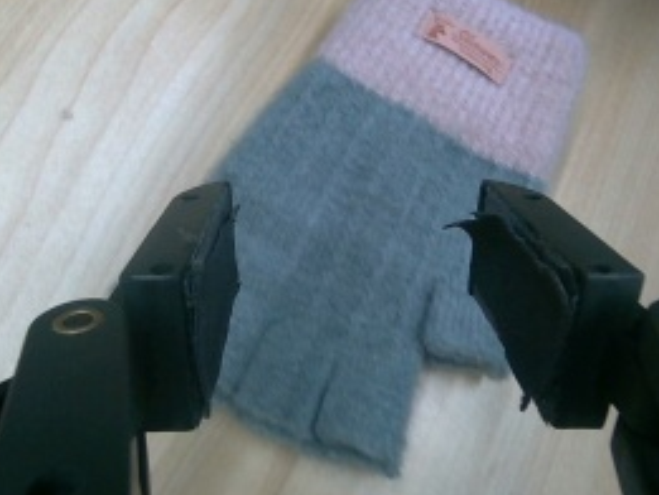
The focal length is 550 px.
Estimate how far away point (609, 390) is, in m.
0.08
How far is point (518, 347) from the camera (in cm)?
9.4
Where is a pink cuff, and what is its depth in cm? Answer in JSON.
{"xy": [506, 117], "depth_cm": 19.4}
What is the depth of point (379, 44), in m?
0.20
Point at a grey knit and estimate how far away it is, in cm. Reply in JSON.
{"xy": [352, 180], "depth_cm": 18.2}
